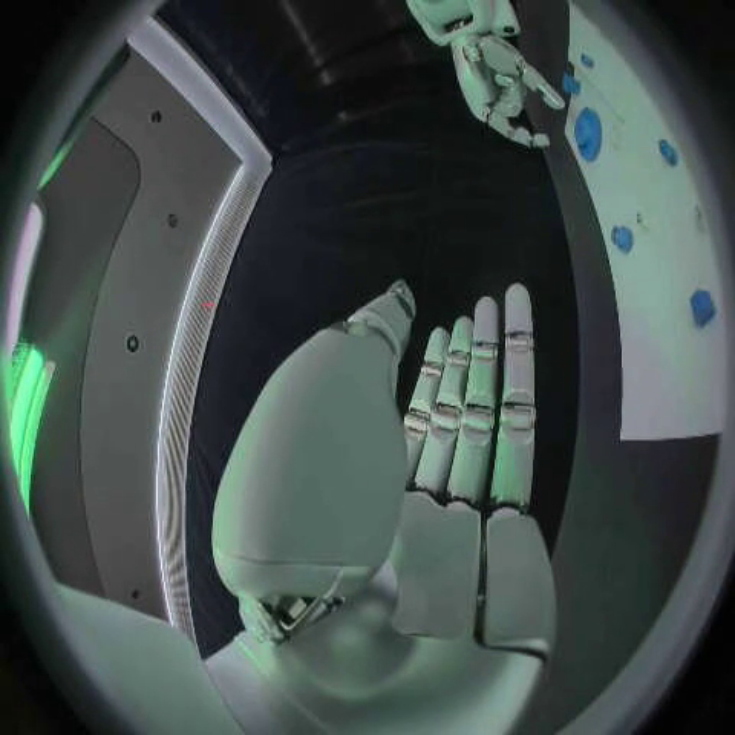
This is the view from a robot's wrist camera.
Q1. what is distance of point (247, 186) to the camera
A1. 104.4 centimeters

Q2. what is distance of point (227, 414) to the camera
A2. 74.9 centimeters

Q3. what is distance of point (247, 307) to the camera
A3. 85.6 centimeters

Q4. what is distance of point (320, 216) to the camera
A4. 84.2 centimeters

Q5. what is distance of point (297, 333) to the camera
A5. 72.4 centimeters

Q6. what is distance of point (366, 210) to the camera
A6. 76.1 centimeters

